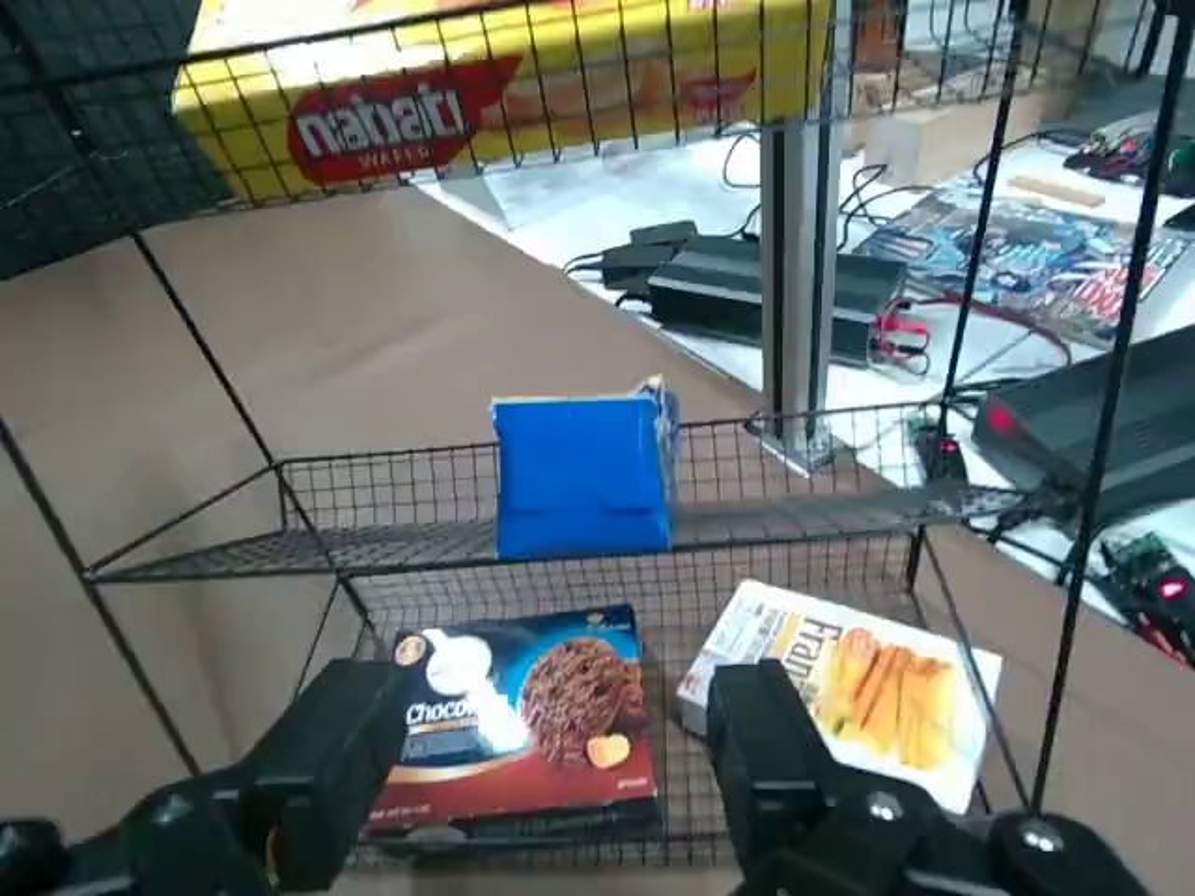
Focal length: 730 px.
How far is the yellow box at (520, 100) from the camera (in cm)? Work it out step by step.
True size ~ 19.4 cm
Endpoints: (172, 100), (815, 100)
Size in pixels = 815 - 172 = 643 px
Depth = focal length * true size / size in pixels = 730 * 19.4 / 643 = 22.0 cm
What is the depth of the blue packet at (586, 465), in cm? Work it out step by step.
True size ~ 5.2 cm
Endpoints: (584, 397), (590, 556)
Size in pixels = sqrt((590 - 584)**2 + (556 - 397)**2) = 159 px
Depth = focal length * true size / size in pixels = 730 * 5.2 / 159 = 23.9 cm
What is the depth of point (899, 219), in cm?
87.7
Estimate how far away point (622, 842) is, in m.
0.398
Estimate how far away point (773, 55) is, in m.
0.207
